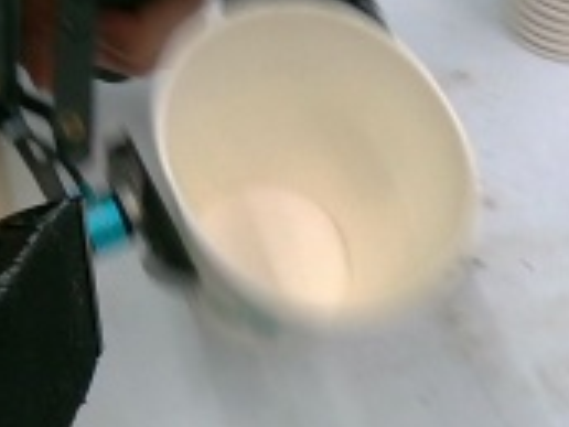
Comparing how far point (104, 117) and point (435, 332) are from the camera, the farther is point (104, 117).
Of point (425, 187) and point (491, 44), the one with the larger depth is point (491, 44).
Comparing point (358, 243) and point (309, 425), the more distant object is point (309, 425).
